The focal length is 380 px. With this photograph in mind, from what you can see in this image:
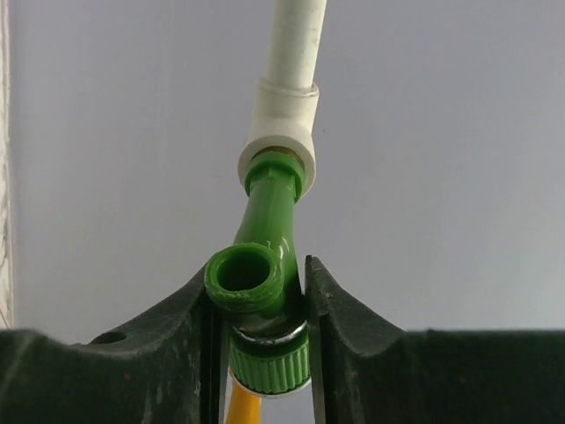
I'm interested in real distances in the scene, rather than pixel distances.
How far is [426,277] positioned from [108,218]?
1.839ft

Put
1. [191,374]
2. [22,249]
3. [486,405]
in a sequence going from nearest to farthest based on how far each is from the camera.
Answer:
[486,405]
[191,374]
[22,249]

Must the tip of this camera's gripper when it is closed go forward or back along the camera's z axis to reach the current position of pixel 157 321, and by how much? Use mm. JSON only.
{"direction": "back", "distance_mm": 66}

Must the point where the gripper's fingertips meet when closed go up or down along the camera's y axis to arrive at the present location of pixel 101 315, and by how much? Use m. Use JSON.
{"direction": "down", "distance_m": 0.160}

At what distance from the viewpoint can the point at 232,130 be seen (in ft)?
2.056

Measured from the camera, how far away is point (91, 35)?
1.909ft

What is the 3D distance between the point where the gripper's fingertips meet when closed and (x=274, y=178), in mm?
37

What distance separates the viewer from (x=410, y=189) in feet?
2.141

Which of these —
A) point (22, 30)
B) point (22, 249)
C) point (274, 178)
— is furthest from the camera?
point (22, 249)

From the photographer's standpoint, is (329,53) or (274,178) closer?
(274,178)

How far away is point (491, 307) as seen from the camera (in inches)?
27.66

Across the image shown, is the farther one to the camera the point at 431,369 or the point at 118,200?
the point at 118,200

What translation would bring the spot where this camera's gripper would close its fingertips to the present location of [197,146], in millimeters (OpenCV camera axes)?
(-134, -127, 477)

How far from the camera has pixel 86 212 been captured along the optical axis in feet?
2.059

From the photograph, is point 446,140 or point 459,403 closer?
point 459,403

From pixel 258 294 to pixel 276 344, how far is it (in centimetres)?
2.4

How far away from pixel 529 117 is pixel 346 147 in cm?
31.2

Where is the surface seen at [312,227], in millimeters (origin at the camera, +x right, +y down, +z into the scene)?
(51, 26, 658)

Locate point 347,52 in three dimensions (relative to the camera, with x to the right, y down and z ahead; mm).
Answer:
(103, -253, 608)

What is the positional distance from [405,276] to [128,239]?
0.485m

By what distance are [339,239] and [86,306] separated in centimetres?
45.1

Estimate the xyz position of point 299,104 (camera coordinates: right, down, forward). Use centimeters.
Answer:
(0.9, -5.3, 19.0)

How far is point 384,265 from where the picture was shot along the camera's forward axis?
0.677 m

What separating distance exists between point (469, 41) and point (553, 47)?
14.0 cm

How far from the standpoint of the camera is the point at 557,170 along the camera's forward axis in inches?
25.80

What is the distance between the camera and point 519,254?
68.4 cm

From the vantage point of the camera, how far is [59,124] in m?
0.600
